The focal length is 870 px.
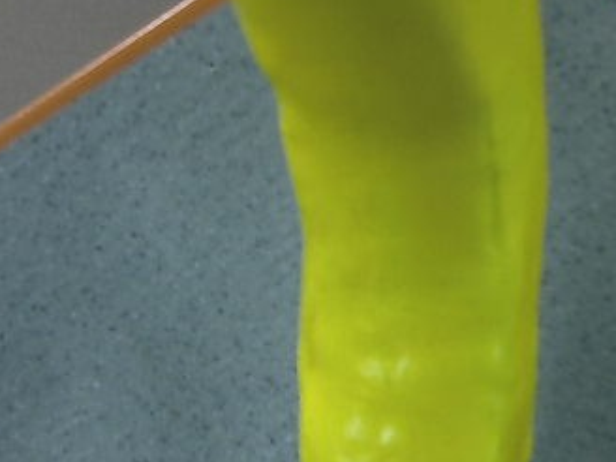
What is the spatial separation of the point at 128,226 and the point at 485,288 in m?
0.083

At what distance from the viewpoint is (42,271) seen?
18.5 centimetres

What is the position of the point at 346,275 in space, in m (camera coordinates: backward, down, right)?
(-0.135, 0.007, 0.006)

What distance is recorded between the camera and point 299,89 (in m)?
0.130

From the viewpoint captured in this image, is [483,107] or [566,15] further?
[566,15]

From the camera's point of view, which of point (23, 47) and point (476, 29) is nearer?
point (476, 29)

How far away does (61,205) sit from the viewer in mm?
181

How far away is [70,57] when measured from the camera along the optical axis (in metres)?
0.239

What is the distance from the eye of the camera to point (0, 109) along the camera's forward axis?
242 mm

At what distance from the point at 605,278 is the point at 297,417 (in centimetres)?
7.3

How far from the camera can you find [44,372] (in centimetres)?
19.0

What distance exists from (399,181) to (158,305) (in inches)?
3.09

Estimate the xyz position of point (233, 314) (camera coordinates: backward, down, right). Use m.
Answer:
(-0.191, 0.018, -0.016)

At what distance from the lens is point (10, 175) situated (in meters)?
0.179

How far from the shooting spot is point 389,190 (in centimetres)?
13.1

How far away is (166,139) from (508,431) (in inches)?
3.49

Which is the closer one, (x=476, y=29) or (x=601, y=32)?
(x=476, y=29)

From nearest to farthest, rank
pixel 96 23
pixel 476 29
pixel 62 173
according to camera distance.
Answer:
pixel 476 29, pixel 62 173, pixel 96 23

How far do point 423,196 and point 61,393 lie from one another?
102mm

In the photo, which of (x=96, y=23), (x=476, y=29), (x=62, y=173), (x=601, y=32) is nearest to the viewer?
(x=476, y=29)

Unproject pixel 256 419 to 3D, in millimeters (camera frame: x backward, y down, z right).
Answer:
(-195, 42, -11)

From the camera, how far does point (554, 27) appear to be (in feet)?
0.531
